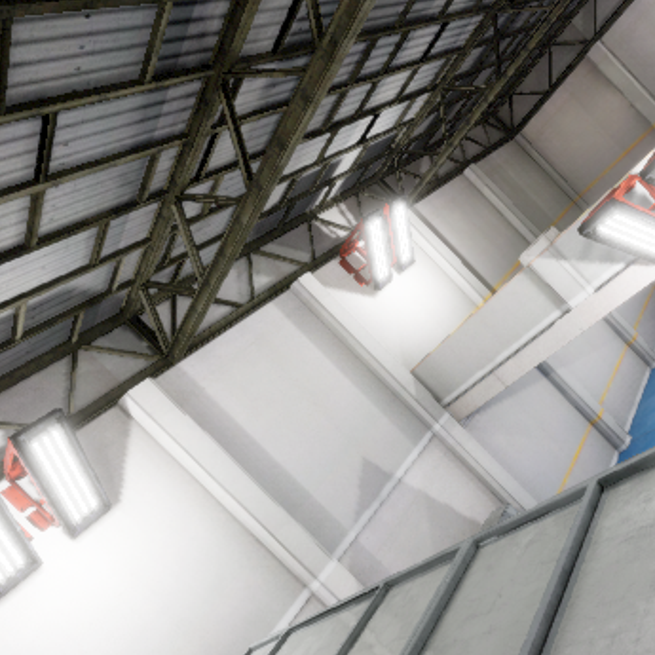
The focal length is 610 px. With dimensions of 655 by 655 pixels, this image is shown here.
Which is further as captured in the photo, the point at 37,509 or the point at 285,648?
the point at 37,509

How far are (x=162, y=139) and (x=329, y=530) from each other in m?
6.11

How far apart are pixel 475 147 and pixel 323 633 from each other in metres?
16.8

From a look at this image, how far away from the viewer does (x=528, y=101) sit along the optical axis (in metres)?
19.6

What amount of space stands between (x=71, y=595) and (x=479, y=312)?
7251mm

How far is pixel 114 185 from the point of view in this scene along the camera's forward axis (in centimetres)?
730

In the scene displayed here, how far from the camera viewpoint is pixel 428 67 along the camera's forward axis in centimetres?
1203

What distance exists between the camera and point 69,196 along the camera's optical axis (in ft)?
22.5

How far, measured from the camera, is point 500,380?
35.1 ft

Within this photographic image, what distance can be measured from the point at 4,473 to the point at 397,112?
9548mm

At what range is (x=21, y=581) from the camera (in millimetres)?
7709

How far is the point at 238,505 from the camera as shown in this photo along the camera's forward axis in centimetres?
906

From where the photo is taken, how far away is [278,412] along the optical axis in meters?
10.5

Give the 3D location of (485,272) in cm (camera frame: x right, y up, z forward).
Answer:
(414, 139, 1536)

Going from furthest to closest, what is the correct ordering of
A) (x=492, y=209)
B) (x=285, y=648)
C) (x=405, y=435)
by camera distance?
(x=492, y=209) > (x=405, y=435) > (x=285, y=648)

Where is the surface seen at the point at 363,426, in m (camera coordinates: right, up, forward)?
(0.72, -1.83, 11.05)

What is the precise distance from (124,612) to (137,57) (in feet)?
20.9

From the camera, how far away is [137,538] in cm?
848

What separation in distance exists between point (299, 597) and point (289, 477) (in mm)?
1849

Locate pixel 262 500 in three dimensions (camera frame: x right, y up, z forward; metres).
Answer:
(-0.90, -2.62, 9.23)

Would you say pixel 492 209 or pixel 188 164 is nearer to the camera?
pixel 188 164

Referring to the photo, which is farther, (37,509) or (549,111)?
(549,111)

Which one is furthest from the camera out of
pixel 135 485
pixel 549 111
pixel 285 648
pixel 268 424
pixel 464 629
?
pixel 549 111
